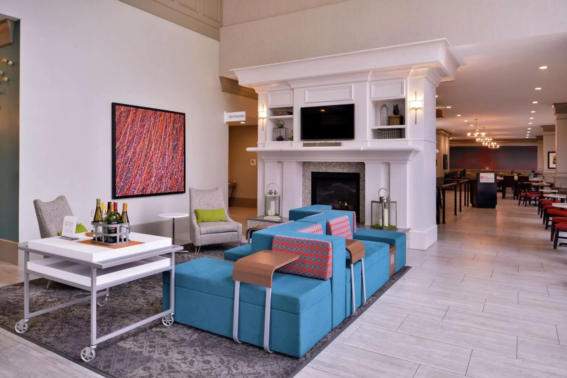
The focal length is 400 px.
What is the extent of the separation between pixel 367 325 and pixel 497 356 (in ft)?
3.25

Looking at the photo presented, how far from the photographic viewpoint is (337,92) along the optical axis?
6945mm

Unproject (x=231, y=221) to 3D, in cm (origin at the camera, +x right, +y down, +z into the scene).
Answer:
(-87, 54, 672)

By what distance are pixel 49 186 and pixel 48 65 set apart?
164 centimetres

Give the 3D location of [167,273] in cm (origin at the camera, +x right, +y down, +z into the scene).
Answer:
(-100, 73, 345)

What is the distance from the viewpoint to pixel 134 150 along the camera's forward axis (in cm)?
665

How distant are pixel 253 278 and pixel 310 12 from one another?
19.1 ft

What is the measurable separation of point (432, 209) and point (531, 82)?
13.2 feet

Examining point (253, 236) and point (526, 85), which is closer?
point (253, 236)

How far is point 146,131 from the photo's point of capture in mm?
6844

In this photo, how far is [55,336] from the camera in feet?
10.5

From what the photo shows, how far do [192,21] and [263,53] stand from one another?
1498 millimetres

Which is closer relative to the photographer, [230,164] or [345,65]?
[345,65]

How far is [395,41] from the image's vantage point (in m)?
6.40

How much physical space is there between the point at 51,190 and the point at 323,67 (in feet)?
15.0

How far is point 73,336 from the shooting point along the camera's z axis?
126 inches

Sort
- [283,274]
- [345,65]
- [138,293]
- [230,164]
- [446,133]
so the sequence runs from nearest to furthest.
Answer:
[283,274] < [138,293] < [345,65] < [230,164] < [446,133]

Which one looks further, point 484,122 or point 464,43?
point 484,122

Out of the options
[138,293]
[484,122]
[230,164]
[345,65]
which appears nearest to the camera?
[138,293]

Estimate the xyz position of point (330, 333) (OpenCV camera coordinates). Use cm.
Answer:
(38, 118, 327)

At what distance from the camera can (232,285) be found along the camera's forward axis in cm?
310

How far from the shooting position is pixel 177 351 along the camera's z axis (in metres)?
2.95

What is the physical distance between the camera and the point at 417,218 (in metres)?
6.56
